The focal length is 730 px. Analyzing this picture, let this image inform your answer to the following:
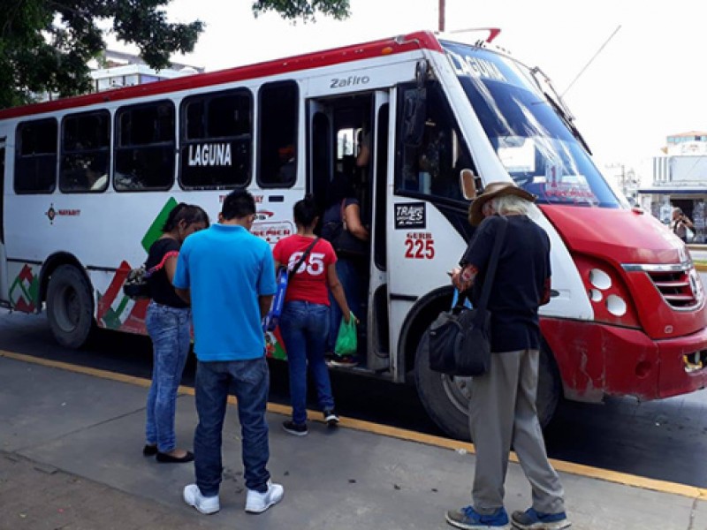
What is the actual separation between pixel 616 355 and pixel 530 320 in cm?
119

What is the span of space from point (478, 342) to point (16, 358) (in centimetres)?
610

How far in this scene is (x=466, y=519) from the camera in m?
3.87

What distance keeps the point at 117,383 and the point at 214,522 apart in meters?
3.19

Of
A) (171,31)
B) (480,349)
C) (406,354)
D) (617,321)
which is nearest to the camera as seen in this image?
(480,349)

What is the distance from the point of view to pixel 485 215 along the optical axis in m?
4.03

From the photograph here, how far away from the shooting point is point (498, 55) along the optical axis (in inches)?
236

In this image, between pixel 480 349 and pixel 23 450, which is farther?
pixel 23 450

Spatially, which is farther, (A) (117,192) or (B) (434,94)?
(A) (117,192)

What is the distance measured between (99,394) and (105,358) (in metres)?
2.04

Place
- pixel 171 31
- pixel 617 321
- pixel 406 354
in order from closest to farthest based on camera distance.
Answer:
pixel 617 321 < pixel 406 354 < pixel 171 31

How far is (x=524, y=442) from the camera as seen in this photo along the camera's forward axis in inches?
151

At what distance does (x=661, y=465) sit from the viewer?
16.7ft

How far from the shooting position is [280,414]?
5840 mm

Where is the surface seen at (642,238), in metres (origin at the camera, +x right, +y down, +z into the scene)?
(1.90, -0.18, 4.82)

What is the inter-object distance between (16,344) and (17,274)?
897mm

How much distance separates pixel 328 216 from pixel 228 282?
7.43 feet

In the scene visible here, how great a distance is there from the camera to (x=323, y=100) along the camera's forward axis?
6.21m

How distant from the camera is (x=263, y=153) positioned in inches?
260

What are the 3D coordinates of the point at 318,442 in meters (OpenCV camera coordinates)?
(-0.25, 1.27, 5.23)

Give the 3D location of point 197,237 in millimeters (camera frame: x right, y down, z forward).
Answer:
(-844, -151, 3963)

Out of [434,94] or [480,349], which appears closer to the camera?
[480,349]

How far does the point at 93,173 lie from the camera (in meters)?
8.27
